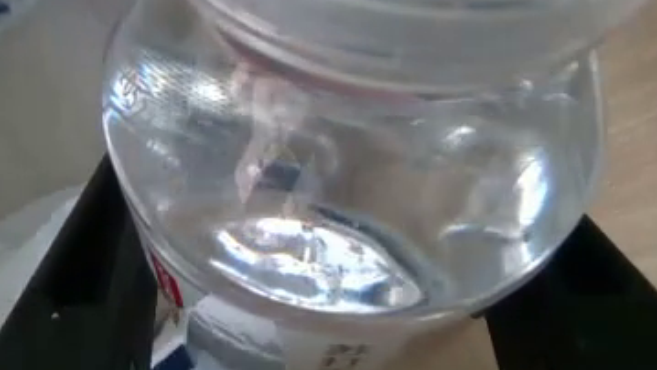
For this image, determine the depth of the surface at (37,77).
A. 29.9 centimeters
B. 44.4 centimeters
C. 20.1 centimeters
A.
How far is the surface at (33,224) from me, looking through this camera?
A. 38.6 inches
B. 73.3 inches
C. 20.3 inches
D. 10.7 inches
D.
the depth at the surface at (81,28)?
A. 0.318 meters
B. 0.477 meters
A.
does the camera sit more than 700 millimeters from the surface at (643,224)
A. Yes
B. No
B.
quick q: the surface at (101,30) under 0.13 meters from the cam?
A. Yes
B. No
B.
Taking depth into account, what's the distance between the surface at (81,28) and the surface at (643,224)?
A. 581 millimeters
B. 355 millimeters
B.
